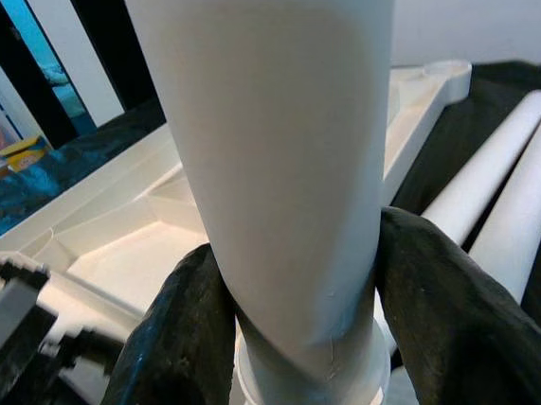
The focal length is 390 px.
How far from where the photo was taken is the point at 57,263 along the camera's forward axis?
1.222 ft

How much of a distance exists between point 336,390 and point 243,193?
5.5 centimetres

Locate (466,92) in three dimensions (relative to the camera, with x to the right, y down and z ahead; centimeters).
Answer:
(25.5, -14.3, 49.4)

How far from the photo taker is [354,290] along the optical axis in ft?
0.242

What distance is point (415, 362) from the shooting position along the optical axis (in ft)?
0.225

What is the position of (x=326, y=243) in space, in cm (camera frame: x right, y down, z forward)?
(0.9, 0.7, 6.4)

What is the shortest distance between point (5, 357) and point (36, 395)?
6.3 cm

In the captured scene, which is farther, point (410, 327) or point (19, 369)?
point (19, 369)

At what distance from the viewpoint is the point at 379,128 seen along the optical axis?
0.062m

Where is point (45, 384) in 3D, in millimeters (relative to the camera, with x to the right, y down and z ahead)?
(-120, 98, 202)

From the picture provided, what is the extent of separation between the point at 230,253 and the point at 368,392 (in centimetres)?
5.5

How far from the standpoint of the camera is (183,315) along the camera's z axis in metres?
0.063

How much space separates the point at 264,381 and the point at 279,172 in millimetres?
56

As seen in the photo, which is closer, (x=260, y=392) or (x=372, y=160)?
(x=372, y=160)

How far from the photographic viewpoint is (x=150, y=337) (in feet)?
0.197

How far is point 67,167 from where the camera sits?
0.629 metres

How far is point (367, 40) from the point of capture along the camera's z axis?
54 millimetres

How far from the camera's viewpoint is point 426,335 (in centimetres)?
6.4

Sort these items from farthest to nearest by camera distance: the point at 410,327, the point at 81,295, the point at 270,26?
1. the point at 81,295
2. the point at 410,327
3. the point at 270,26

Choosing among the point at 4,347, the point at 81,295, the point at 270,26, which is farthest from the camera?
the point at 81,295

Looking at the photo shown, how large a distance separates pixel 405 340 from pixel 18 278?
6.35 inches

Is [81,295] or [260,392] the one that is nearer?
[260,392]
